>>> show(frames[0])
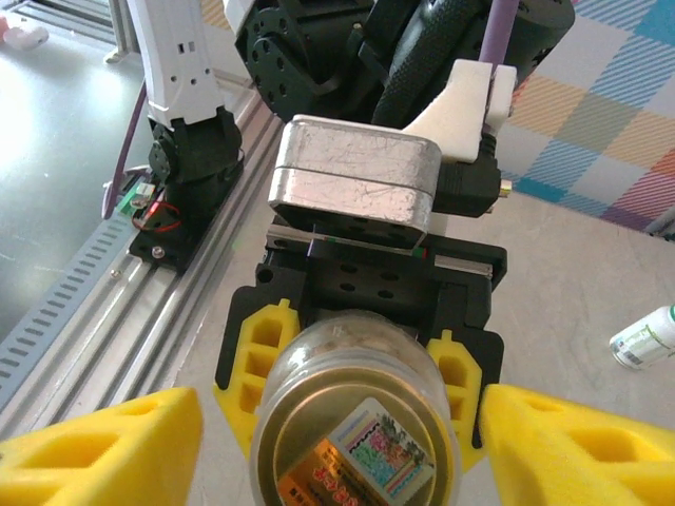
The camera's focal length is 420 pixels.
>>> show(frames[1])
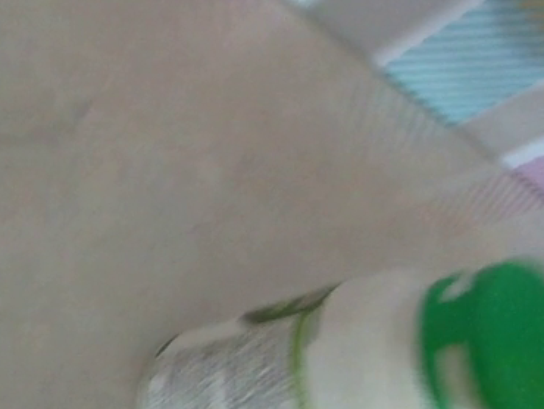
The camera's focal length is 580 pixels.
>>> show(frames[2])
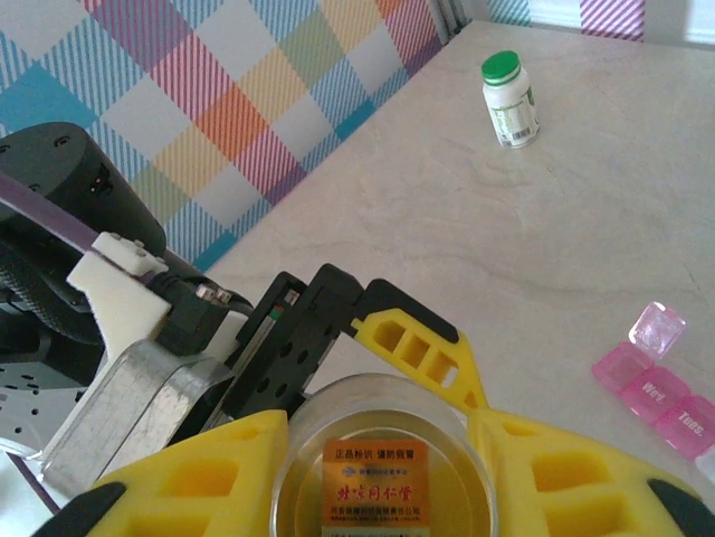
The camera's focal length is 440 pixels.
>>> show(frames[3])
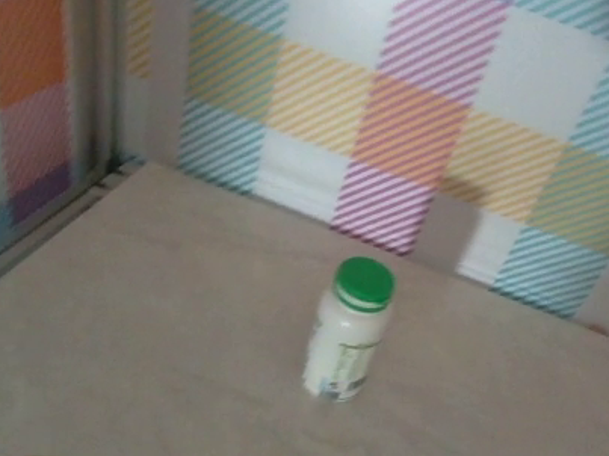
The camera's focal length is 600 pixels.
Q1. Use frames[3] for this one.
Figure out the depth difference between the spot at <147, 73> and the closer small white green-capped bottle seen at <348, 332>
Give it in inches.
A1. 8.4 inches

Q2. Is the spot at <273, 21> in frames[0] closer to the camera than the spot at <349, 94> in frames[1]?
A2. yes

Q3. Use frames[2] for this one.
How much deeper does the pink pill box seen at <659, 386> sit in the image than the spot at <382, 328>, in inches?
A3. 6.2 inches

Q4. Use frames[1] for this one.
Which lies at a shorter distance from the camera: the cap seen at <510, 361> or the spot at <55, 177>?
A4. the cap seen at <510, 361>

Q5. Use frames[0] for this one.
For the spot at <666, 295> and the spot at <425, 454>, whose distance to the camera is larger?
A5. the spot at <666, 295>

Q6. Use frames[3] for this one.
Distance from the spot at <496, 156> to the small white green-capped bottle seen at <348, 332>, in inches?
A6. 9.2 inches

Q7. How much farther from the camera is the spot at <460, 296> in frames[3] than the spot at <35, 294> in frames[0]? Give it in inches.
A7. 5.4 inches

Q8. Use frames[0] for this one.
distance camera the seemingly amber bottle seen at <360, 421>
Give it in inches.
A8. 3.0 inches

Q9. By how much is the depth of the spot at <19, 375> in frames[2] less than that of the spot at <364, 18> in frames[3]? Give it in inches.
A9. 11.0 inches

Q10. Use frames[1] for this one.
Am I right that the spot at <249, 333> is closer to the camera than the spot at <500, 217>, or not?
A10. yes

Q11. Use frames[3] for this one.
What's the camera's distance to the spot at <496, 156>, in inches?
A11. 20.4 inches

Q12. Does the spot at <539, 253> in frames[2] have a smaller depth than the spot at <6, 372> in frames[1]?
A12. no

